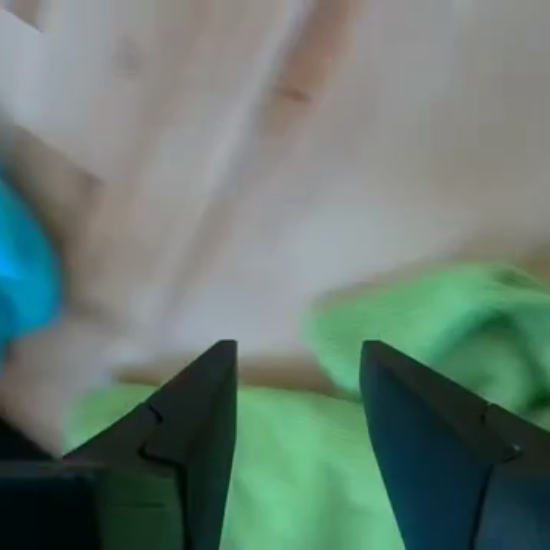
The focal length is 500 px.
left or right of the jaws: the green towel at (469, 318)
[A] right
[B] left
Answer: A
gripper pushed 6 cm where it points... still short of the green towel at (469, 318)?
[A] No
[B] Yes
Answer: A
